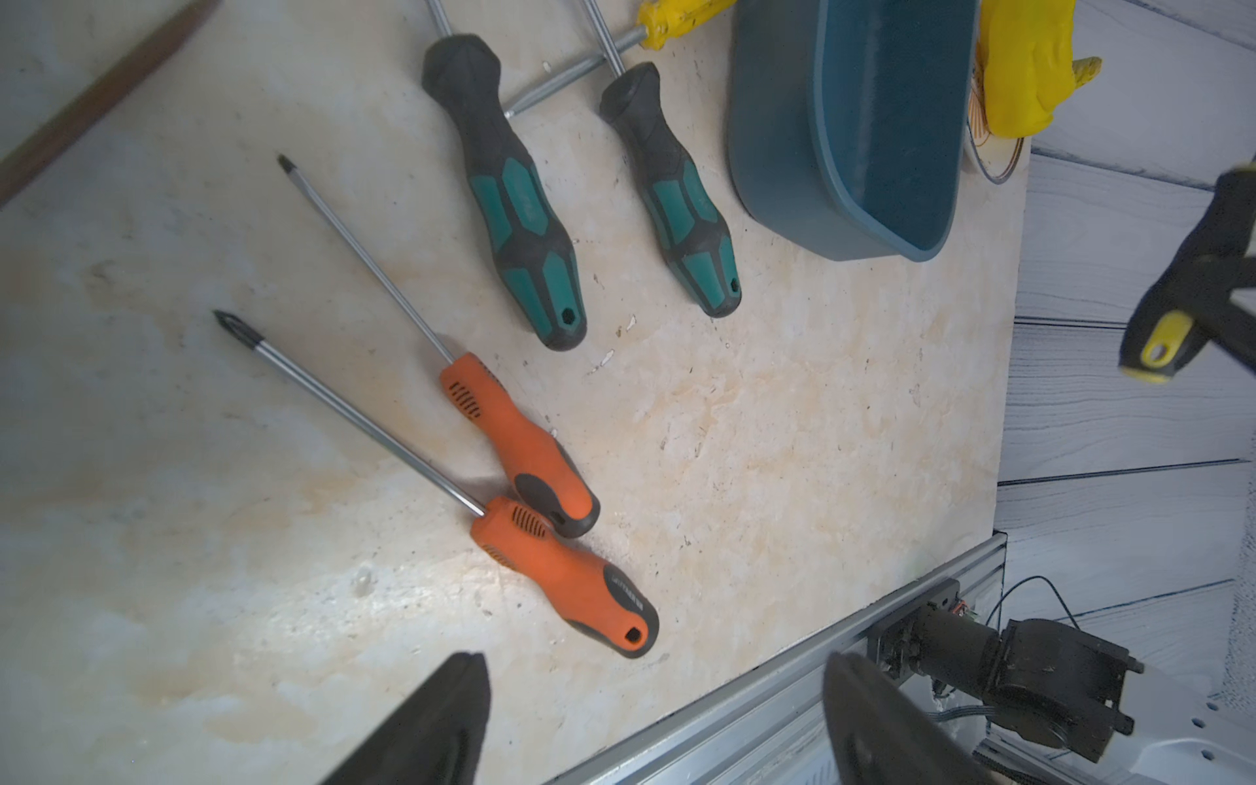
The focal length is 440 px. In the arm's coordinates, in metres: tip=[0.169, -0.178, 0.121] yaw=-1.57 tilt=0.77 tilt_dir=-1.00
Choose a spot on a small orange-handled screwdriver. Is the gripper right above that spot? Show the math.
Small orange-handled screwdriver: pixel (599, 603)
Spot straight below the gripper: (487, 538)
Error right in the image ≈ 0.041 m
Error up in the image ≈ -0.032 m
Image right, in the arm's axes = (cos(yaw), sin(yaw)) = (cos(-1.57), sin(-1.57)) = (0.001, -1.000)
Image up, in the arm's axes = (-sin(yaw), cos(yaw)) = (1.000, 0.001)
Move = error right × image right + error up × image up = 0.041 × (0.001, -1.000) + (-0.032) × (1.000, 0.001) = (-0.032, -0.041) m
Target = tip + move = (0.169, -0.178) + (-0.032, -0.041) = (0.137, -0.219) m
Length of the move = √((-0.032)² + (-0.041)²) = 0.052 m
Lined up (within 0.02 m)? 0.052 ≥ 0.02, so no
